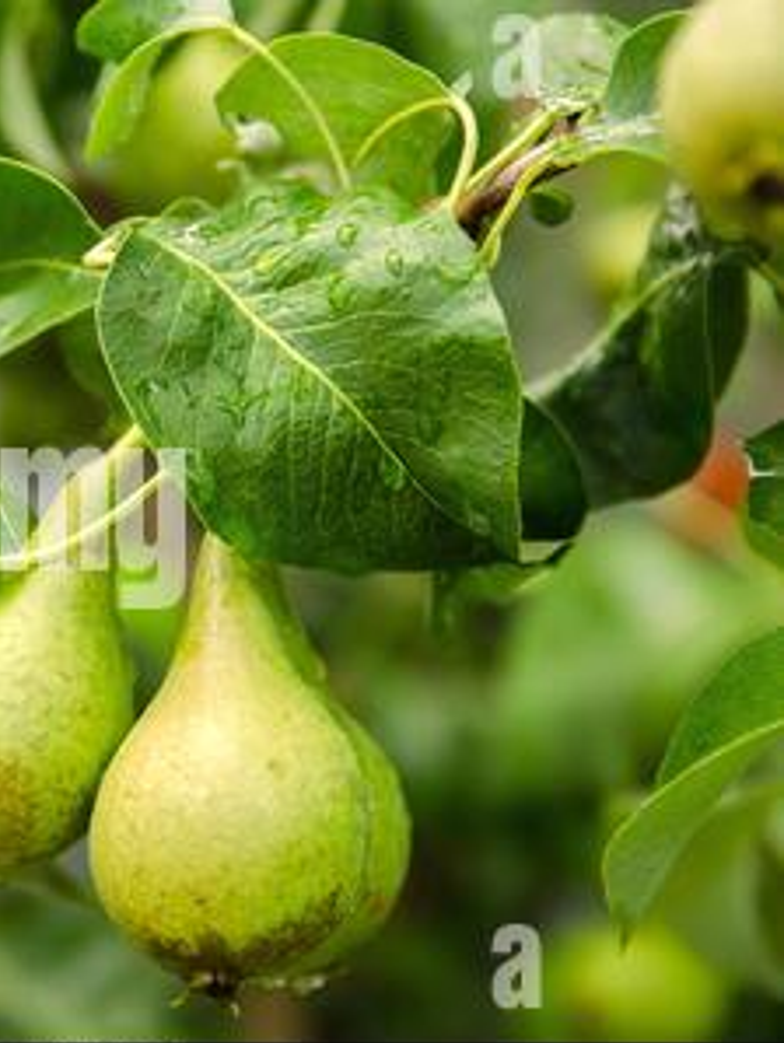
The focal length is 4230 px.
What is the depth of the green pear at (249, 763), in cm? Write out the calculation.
Endpoints: (212, 535), (212, 988)
Real size ≈ 5.6 cm
Size in the image = 988 − 535 = 453 px
Depth = focal length × real size / size in the image = 4230 × 5.6 / 453 = 52.3 cm
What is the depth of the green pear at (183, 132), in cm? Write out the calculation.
Endpoints: (187, 37), (187, 198)
Real size ≈ 2.4 cm
Size in the image = 198 − 37 = 161 px
Depth = focal length × real size / size in the image = 4230 × 2.4 / 161 = 63.1 cm
